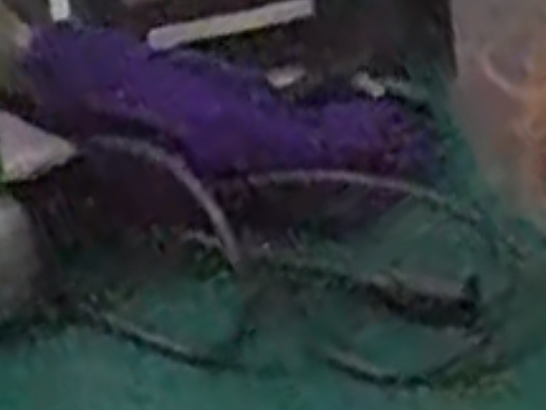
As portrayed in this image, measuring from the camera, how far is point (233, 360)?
1.950ft

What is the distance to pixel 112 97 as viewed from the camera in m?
0.75

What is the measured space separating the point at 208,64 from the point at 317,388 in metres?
0.25

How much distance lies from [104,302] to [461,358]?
0.13 metres

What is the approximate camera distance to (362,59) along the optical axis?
80.4cm

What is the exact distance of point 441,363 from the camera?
582mm

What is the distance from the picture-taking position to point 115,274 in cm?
61.3

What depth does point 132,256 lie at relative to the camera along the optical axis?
24.25 inches

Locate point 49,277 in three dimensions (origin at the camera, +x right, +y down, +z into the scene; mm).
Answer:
(-83, 27, 610)

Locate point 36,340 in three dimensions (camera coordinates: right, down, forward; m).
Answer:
(-0.086, 0.049, 0.594)

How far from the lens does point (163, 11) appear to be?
0.77 metres

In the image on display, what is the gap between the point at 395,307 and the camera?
1.984 feet

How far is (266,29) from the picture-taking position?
31.40 inches

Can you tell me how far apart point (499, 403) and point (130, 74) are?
0.27 meters

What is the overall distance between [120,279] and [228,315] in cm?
4.4

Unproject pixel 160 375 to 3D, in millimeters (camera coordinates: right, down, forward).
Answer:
(-40, 62, 588)

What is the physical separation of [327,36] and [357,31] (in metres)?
0.01
